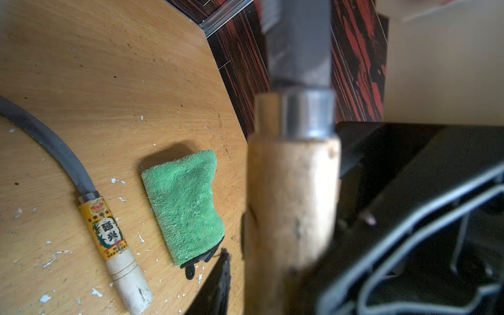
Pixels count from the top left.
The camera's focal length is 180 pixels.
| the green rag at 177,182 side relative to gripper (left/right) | Left |
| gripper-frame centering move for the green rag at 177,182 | 118 millimeters to the left, 56 millimeters down |
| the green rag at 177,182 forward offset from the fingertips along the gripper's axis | 155 millimeters |
